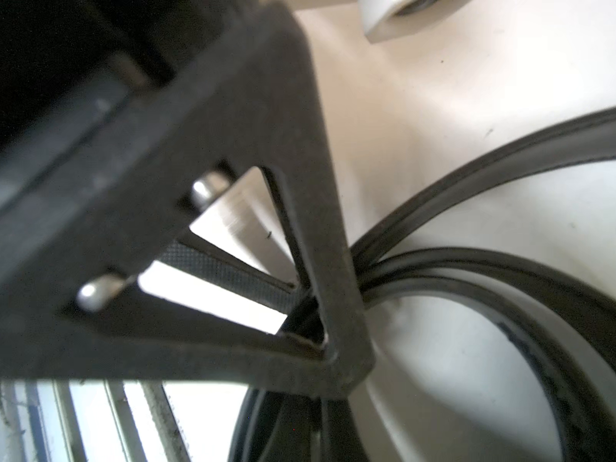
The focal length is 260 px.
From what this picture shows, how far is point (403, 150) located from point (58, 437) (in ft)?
0.748

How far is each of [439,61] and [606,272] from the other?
0.359ft

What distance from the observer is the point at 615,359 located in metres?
0.084

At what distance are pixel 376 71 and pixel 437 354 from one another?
0.428 feet

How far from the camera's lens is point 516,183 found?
0.106 m

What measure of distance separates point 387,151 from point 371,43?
0.065m

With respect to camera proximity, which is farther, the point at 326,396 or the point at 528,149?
the point at 528,149

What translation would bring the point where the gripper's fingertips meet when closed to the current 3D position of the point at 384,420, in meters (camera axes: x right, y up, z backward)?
(0.028, -0.018, -0.003)

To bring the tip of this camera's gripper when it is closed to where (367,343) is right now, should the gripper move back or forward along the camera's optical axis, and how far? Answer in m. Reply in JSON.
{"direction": "back", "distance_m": 0.019}

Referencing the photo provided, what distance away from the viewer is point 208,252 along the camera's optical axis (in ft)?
0.327

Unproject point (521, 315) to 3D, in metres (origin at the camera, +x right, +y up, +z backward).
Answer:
(0.077, -0.028, -0.093)

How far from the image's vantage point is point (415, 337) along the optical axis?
4.04 inches

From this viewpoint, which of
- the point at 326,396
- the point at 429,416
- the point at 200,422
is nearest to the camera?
the point at 326,396

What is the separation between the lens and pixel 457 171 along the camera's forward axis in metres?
0.112

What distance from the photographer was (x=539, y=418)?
0.086 meters

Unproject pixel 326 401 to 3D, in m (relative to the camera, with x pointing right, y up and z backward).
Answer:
(0.005, -0.045, -0.074)

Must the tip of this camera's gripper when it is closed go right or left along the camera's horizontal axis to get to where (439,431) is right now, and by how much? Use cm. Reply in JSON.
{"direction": "right", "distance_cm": 4.6}

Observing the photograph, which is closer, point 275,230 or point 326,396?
point 326,396

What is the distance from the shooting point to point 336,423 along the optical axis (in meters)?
0.065

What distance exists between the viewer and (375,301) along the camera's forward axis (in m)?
0.108

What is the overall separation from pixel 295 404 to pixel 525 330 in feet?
0.271

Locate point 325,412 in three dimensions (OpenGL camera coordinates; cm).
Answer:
(0.5, -4.4, -6.8)

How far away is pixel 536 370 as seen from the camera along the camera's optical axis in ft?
0.293

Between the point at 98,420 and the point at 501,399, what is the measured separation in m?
0.186

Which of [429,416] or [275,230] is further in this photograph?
[275,230]

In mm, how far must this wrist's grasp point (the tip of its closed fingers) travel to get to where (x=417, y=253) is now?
62

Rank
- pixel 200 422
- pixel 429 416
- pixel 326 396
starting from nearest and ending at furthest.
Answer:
pixel 326 396 < pixel 429 416 < pixel 200 422
